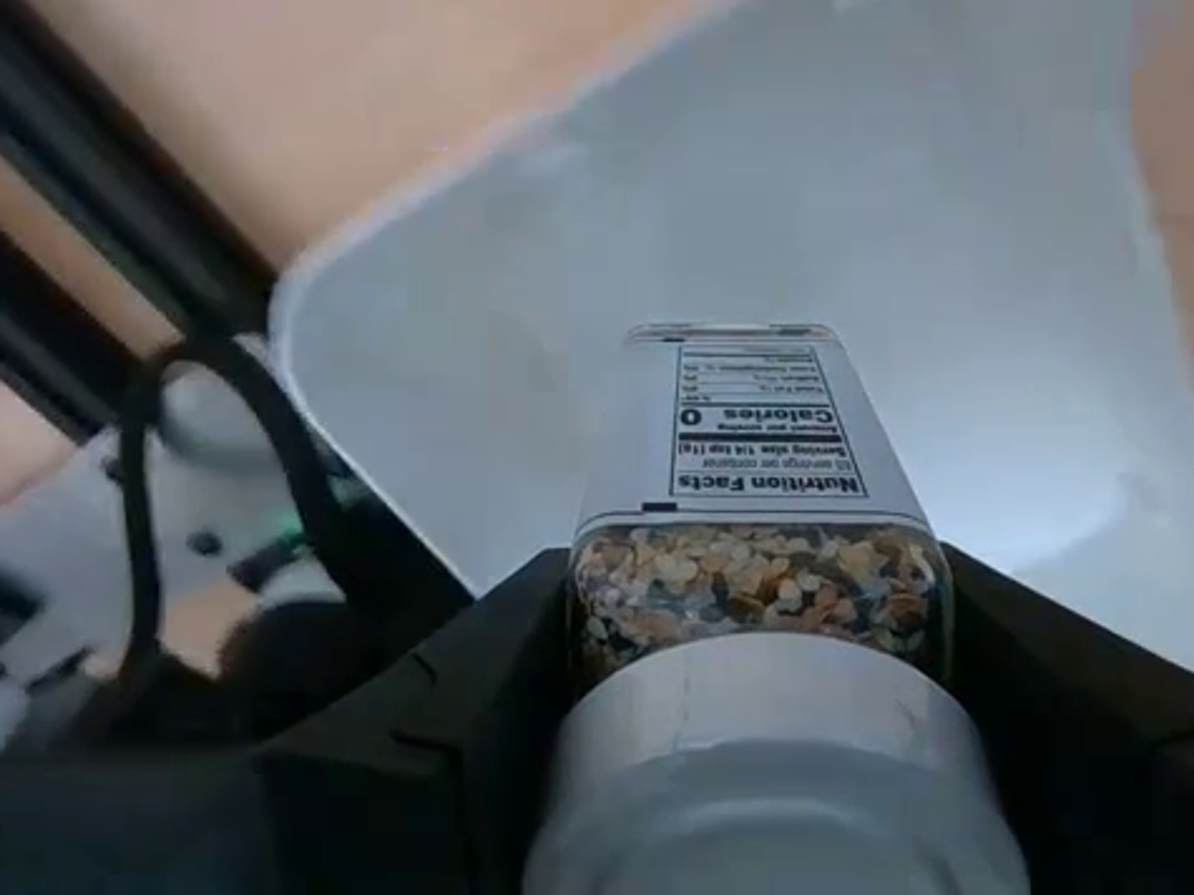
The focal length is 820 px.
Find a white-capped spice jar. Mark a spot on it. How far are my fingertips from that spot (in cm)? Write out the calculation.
Where the fingertips would meet: at (730, 593), depth ≈ 11.0 cm
White-capped spice jar: at (752, 531), depth ≈ 8.3 cm
Forward = object depth - fingertip depth = 8.3 - 11.0 = -2.7 cm
Right of the fingertips ≈ 0.0 cm
Down from the fingertips ≈ -1.1 cm
Straight-line distance = √(forward² + right² + down²) = √((-2.7)² + 0.0² + (-1.1)²) = 2.9 cm
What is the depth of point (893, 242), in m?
0.20
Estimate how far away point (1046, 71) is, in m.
0.17
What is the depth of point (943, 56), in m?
0.17
